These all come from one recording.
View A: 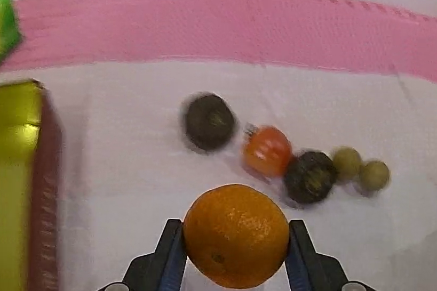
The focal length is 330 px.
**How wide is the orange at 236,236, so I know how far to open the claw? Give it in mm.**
37 millimetres

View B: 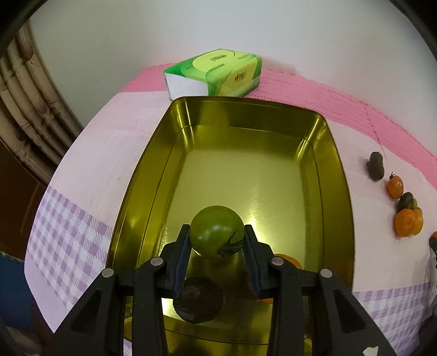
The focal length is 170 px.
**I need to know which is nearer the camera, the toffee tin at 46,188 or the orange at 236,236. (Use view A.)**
the orange

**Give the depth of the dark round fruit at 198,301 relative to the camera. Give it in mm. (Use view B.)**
98 millimetres

